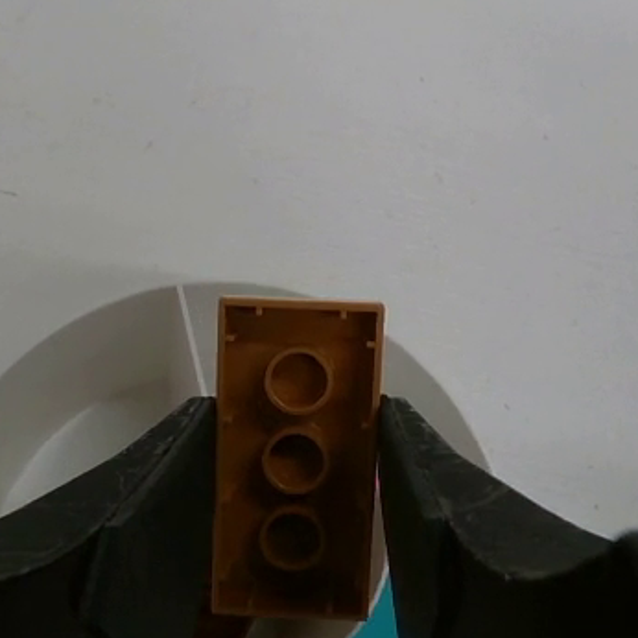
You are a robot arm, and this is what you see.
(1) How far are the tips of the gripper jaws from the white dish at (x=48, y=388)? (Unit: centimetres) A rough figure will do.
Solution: Roughly 9cm.
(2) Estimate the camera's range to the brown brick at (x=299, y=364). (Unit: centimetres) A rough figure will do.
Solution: Roughly 14cm.
